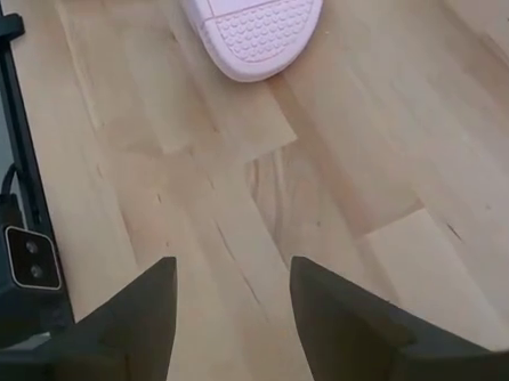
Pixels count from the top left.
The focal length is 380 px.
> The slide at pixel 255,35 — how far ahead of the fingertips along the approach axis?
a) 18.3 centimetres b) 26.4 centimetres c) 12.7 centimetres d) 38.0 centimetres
a
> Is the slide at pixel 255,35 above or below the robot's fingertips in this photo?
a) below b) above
b
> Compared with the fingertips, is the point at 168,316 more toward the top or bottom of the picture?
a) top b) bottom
b
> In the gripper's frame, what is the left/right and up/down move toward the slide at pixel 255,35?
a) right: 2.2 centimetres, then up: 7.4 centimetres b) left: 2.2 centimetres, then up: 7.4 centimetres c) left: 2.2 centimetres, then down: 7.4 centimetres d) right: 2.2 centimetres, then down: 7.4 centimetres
a
